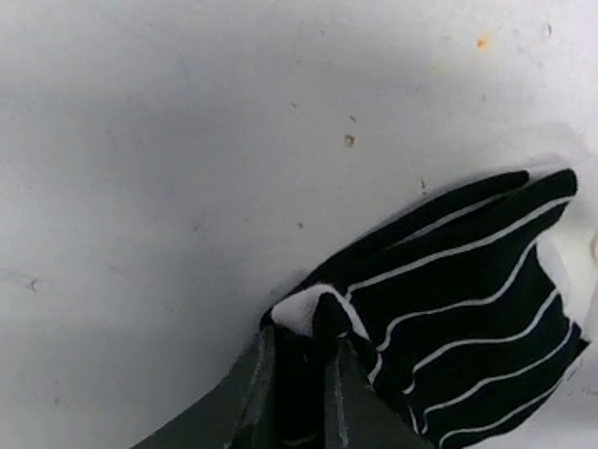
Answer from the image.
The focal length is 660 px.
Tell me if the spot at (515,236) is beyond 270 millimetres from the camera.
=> No.
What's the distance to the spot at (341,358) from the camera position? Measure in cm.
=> Approximately 12.7 centimetres.
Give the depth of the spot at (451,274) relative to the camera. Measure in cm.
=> Approximately 16.9 centimetres.
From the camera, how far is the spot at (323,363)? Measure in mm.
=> Approximately 153 millimetres.
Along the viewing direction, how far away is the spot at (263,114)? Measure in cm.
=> Approximately 14.5 centimetres.
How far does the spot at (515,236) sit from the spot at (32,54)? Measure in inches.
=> Approximately 4.8 inches.
